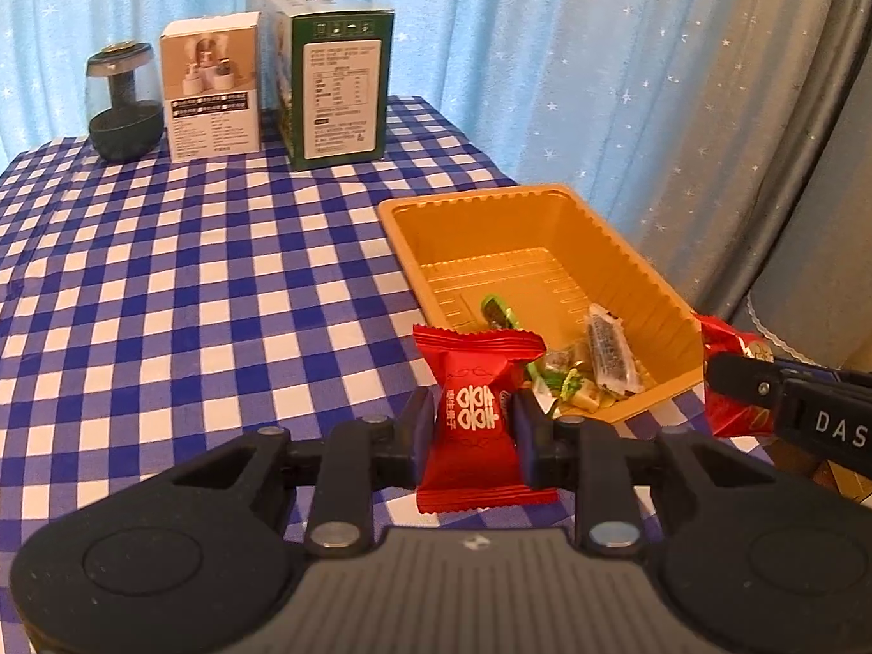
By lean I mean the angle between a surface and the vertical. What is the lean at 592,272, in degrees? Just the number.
14

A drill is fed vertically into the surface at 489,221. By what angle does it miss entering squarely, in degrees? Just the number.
74

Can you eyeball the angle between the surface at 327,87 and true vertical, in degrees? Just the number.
2

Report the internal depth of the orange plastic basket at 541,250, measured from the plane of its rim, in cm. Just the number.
6.5

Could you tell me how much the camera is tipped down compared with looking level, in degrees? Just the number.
47

